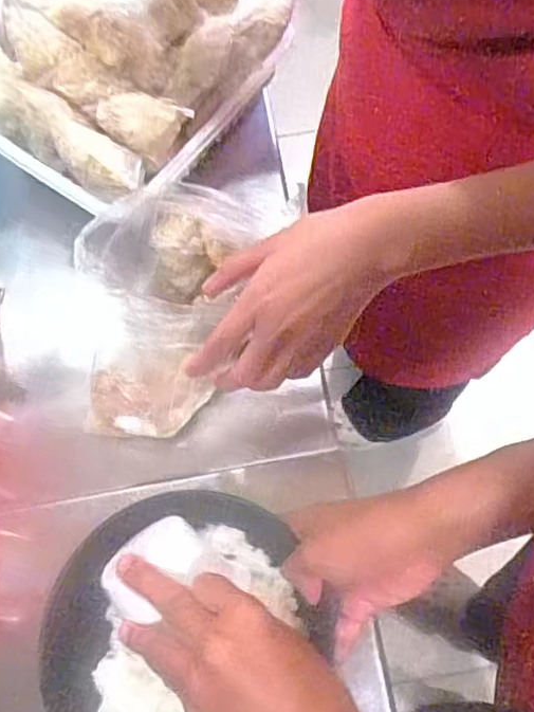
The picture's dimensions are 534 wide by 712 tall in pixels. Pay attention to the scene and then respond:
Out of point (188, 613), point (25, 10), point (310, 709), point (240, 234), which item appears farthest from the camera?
point (25, 10)

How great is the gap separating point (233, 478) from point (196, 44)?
1.159 feet

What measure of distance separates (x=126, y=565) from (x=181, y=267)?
24.4cm

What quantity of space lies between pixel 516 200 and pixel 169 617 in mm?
300

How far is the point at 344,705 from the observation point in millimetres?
333

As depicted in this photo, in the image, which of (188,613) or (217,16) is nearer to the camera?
(188,613)

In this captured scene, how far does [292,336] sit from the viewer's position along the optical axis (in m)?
0.42

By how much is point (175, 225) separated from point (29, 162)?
6.24 inches

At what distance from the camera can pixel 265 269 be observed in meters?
0.42

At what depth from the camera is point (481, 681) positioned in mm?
1131

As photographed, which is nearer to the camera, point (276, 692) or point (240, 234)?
point (276, 692)

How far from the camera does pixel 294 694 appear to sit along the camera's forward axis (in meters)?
0.33

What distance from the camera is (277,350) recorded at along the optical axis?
0.43 m

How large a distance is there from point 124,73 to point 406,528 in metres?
0.45

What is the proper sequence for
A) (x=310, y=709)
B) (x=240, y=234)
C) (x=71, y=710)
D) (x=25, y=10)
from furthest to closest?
(x=25, y=10)
(x=240, y=234)
(x=71, y=710)
(x=310, y=709)

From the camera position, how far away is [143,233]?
1.812ft

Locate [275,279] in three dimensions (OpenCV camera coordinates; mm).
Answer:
(5, -47, 420)

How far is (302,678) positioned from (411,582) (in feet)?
0.29

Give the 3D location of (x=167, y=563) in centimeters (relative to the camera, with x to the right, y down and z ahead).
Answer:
(-6.5, 13.7, 44.7)

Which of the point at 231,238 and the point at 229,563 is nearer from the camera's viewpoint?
the point at 229,563

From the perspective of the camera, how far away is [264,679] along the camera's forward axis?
1.094 feet

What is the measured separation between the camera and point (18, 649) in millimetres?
528

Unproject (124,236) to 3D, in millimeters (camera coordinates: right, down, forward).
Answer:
(-114, -95, 553)
